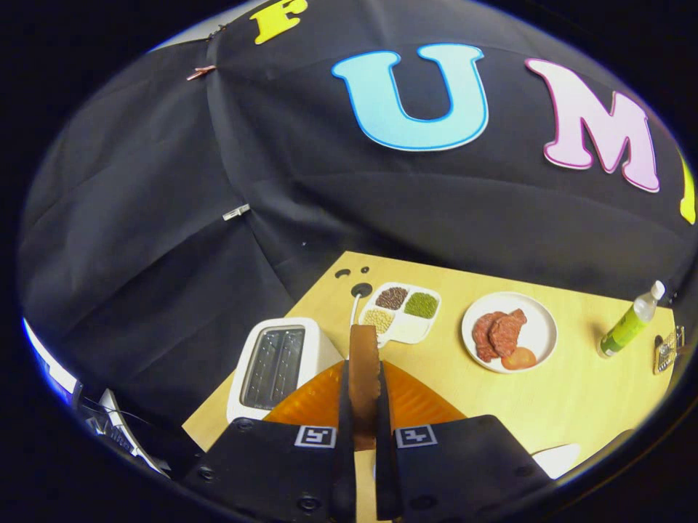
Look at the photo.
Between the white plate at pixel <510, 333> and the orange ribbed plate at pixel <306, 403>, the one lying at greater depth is the white plate.
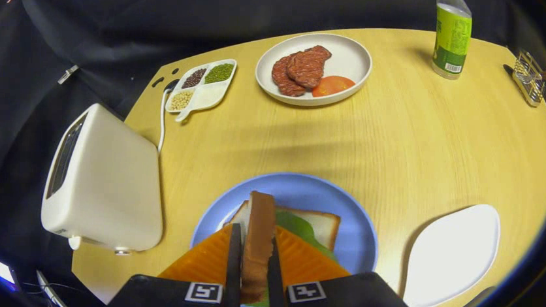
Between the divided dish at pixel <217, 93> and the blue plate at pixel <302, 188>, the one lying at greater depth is the divided dish.
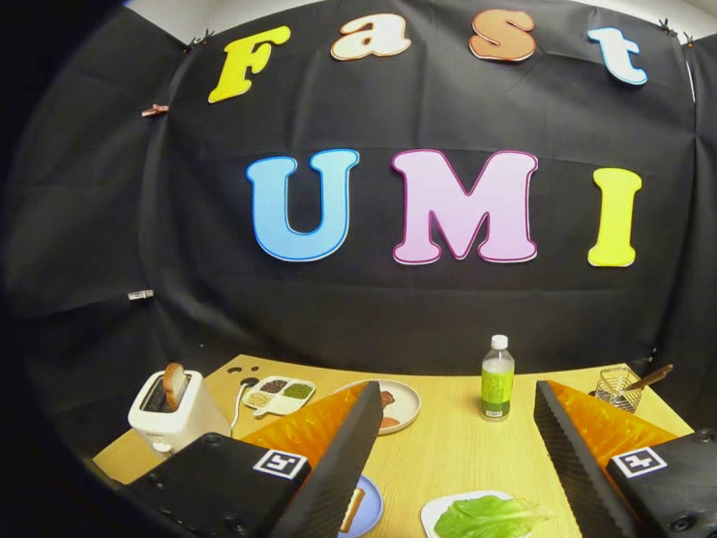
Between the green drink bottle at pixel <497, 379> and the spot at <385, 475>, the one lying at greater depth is the green drink bottle at pixel <497, 379>.
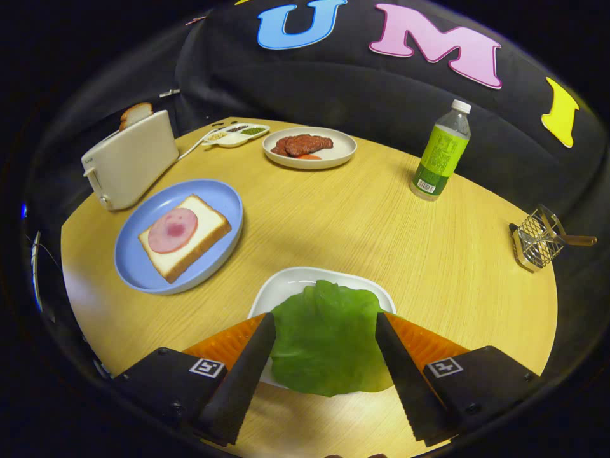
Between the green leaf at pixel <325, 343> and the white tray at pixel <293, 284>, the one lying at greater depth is the white tray.
